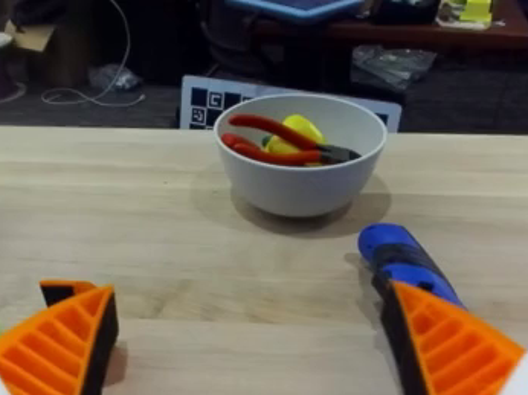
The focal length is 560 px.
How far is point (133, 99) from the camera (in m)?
3.06
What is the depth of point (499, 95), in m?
2.98
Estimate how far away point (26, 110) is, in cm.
296.2
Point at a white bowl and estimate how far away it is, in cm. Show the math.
Position in the image: (292, 191)
Edges: (220, 154), (379, 154)
Size in pixels = 379 - 220 = 159 px
True size ≈ 12.9 cm
Distance = focal length * true size / size in pixels = 560 * 12.9 / 159 = 45.4 cm
